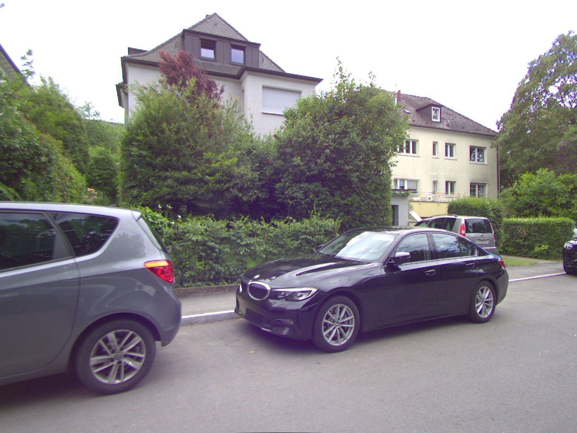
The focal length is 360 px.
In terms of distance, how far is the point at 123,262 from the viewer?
307 cm

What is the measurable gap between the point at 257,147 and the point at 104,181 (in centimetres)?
1643

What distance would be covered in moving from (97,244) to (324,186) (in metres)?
9.44

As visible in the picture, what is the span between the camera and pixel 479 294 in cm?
561

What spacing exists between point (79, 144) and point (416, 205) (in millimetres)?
20407

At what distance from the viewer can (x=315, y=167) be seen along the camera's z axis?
11789 millimetres

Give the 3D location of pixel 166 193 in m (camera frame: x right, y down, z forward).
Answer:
(-3.85, -0.69, 11.11)

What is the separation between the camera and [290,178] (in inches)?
482

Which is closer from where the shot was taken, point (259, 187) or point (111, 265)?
point (111, 265)

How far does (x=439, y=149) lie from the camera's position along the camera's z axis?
93.2ft

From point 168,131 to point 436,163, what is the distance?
73.8ft

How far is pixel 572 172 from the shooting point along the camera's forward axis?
2183 centimetres

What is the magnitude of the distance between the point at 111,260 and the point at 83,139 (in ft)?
37.1

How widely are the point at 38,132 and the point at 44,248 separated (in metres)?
4.47

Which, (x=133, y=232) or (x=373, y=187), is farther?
(x=373, y=187)

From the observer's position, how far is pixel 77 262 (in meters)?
2.87

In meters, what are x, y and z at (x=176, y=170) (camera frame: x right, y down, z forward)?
(-3.54, -1.41, 11.20)

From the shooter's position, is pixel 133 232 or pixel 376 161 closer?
pixel 133 232

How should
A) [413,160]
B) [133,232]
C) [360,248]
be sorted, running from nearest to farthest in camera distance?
[133,232] → [360,248] → [413,160]

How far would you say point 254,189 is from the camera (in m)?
12.3

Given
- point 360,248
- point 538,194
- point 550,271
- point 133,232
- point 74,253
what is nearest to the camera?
point 74,253

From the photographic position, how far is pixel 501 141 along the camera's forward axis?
2712 cm

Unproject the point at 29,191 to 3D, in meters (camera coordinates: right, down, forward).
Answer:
(-4.28, -0.40, 5.78)
